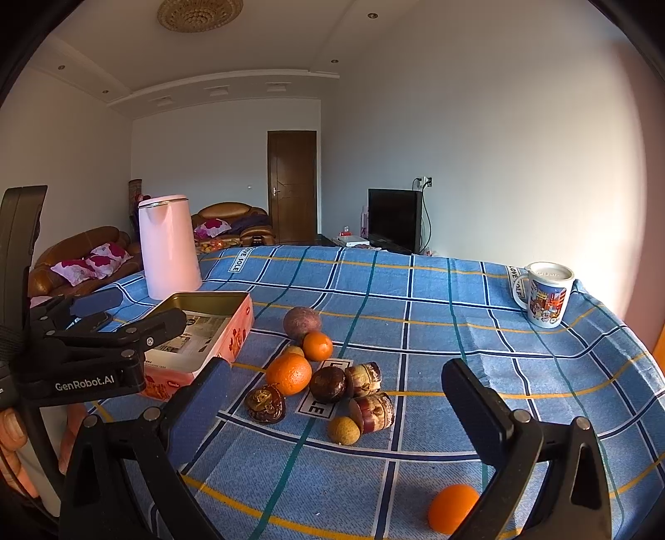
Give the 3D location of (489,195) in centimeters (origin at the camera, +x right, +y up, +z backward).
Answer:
(86.0, 50.7, -117.0)

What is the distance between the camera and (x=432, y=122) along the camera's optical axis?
4.747 ft

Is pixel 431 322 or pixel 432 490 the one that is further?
pixel 431 322

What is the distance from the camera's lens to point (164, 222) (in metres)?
0.42

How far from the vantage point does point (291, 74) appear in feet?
8.94

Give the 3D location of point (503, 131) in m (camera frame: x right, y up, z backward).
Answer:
(0.888, 0.817, -0.944)

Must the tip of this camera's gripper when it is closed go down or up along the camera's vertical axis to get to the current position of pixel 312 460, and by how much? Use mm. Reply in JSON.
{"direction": "down", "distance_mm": 102}

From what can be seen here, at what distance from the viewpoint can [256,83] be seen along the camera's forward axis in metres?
2.86

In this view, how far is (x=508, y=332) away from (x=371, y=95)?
277.1cm

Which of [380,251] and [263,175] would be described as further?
[263,175]

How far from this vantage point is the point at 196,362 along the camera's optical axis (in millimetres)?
279

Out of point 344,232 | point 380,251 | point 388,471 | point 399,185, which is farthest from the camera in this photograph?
point 344,232

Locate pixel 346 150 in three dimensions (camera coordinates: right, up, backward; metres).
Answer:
(0.140, 1.799, -3.056)

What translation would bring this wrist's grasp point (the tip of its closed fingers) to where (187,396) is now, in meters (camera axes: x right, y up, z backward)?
(-0.052, -0.002, 0.058)

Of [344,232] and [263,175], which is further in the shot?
[263,175]

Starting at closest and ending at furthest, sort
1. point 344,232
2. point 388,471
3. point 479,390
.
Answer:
1. point 479,390
2. point 388,471
3. point 344,232

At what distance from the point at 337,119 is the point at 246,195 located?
196.9 cm

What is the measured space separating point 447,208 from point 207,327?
1610mm

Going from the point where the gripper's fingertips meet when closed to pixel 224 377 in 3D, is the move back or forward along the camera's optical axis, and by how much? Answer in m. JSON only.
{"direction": "back", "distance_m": 0.033}

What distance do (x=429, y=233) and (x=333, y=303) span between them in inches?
60.22

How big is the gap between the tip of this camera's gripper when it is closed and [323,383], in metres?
0.12

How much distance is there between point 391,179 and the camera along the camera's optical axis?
2.13 metres

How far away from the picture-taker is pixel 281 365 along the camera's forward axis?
0.23m

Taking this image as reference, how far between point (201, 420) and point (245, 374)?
211 millimetres

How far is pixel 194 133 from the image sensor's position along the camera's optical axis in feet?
10.74

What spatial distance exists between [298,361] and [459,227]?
153.6cm

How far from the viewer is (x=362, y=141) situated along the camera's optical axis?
2.57 metres
